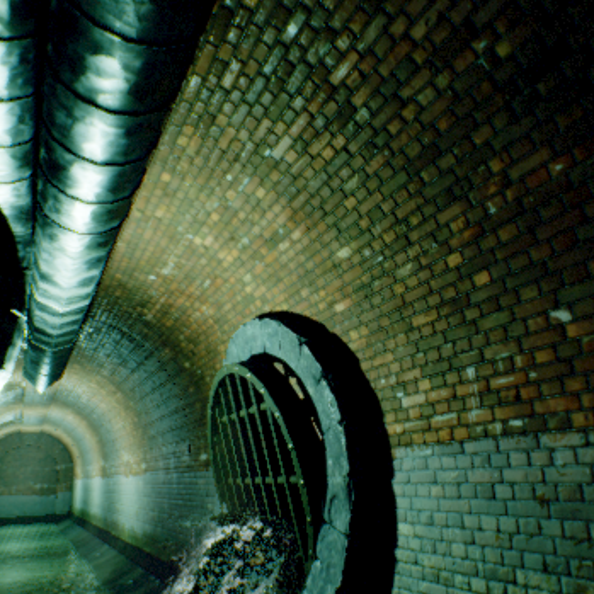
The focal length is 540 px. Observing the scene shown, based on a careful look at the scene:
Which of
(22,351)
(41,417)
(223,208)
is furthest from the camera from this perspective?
(41,417)

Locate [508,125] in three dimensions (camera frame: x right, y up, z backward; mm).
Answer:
(1145, 925, -2883)

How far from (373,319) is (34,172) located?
2.77 m

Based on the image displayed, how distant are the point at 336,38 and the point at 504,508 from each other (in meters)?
2.95

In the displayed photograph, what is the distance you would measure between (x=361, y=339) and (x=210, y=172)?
1943 mm

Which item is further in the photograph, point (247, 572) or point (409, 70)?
point (247, 572)

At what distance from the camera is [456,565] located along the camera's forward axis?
3.44 metres

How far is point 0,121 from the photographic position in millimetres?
3384

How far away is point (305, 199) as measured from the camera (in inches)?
174

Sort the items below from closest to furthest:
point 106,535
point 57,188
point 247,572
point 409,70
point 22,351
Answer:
point 409,70 → point 57,188 → point 247,572 → point 22,351 → point 106,535

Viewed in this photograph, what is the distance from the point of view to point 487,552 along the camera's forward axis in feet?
10.5

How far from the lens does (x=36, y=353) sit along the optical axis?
7.89 metres

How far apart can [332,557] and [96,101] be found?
11.9ft

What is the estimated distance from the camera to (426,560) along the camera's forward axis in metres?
3.71

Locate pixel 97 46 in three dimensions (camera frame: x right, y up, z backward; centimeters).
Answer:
(-80, 102, -232)

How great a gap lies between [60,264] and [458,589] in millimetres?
3870

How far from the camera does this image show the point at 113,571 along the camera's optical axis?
12174mm

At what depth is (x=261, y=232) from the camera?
513 centimetres

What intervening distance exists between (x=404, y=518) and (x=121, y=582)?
8.95m

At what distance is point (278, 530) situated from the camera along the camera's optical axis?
543 cm

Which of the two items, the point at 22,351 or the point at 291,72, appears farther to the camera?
the point at 22,351

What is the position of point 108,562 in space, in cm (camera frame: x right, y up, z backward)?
(-450, -641, -1332)

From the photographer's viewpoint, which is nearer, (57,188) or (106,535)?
(57,188)
